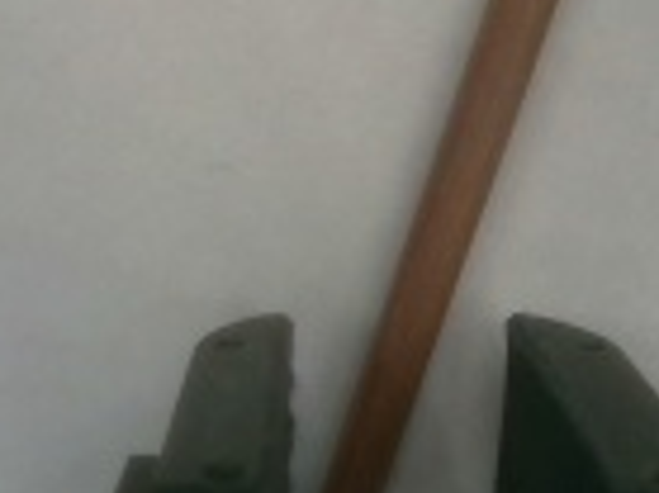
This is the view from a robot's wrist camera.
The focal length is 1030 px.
Which is further off, the spot at (282, 490) or the chopstick at pixel (514, 45)?
chopstick at pixel (514, 45)
Need depth of the spot at (547, 30) from the camera. (in centimetres) Just the number.
11.3
Are the camera and the spot at (182, 310) separated by more than 20 cm? Return a boolean.
False
Please estimate how far the spot at (647, 248) lies from the chopstick at pixel (514, 45). (in centimetres) Just the number.
2.6
What's the range from the camera to the spot at (263, 11) (centimetres)? Just the number.
11.4
What's the depth to the spot at (647, 248) (centimetres)? Just the number.
11.4
How far does the camera sit from the spot at (305, 11) (centimetres)? Just the number.
11.4
Is the spot at (376, 7) nearer than 20 cm to the camera or not? Return a boolean.
True
